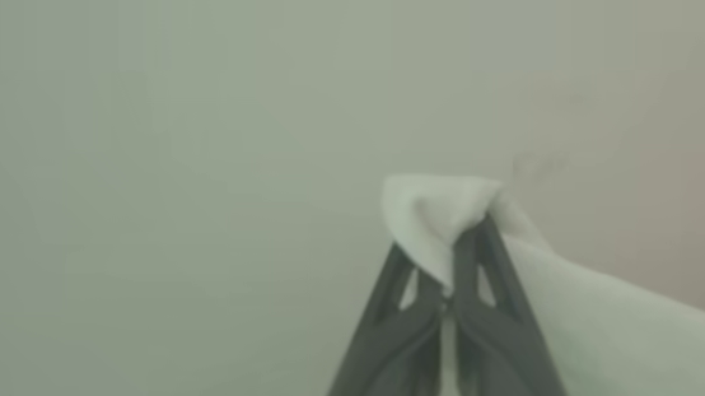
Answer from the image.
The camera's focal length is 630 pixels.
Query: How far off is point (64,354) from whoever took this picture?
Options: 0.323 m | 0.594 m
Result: 0.323 m
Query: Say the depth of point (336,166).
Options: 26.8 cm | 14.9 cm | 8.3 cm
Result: 26.8 cm
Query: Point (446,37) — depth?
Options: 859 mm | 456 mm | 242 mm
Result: 242 mm
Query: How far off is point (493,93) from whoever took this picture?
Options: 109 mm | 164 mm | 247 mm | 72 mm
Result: 247 mm
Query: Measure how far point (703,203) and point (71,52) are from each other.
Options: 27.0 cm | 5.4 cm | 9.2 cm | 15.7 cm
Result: 27.0 cm
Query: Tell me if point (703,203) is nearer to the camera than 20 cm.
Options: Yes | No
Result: No
